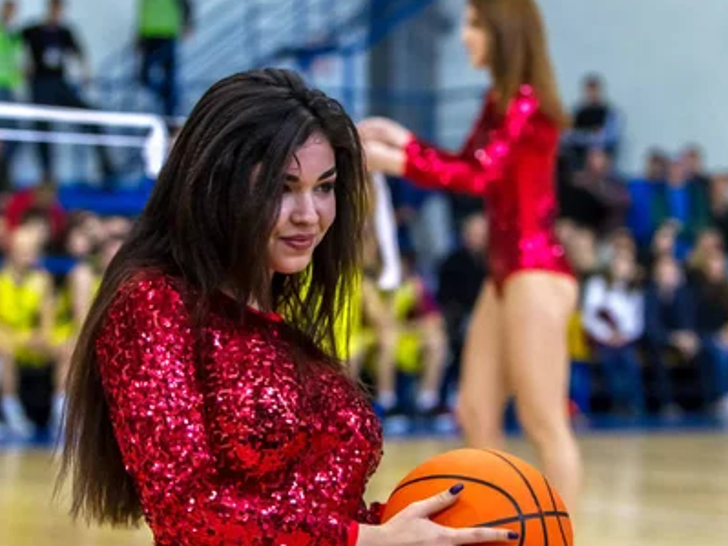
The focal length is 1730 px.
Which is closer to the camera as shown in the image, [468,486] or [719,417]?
[468,486]

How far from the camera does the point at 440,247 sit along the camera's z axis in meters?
18.4

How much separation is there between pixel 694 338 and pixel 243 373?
468 inches

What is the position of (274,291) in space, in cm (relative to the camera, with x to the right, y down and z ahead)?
(-14, 3, 263)

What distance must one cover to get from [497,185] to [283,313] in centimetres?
275

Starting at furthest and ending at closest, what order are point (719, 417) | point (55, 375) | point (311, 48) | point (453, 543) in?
point (311, 48), point (719, 417), point (55, 375), point (453, 543)

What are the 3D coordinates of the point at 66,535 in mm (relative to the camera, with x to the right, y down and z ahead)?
(-1144, 1012, 6630)

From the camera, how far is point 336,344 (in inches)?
108

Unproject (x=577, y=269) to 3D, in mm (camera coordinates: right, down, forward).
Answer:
(1634, -28, 13304)

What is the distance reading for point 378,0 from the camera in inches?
765

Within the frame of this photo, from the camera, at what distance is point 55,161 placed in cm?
1591

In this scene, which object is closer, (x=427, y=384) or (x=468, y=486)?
(x=468, y=486)

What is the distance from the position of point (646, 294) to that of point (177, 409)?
11.7 metres

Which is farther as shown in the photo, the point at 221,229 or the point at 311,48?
the point at 311,48

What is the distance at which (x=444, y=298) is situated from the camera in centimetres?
1338

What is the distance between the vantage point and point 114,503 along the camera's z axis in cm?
253

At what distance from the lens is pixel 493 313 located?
17.5 feet

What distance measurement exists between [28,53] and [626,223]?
565 centimetres

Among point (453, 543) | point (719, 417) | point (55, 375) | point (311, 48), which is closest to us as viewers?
point (453, 543)

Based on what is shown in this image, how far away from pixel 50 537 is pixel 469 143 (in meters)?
2.40

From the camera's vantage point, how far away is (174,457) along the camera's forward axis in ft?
7.33

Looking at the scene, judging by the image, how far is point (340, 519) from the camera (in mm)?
2290

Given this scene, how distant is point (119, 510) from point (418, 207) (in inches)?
589
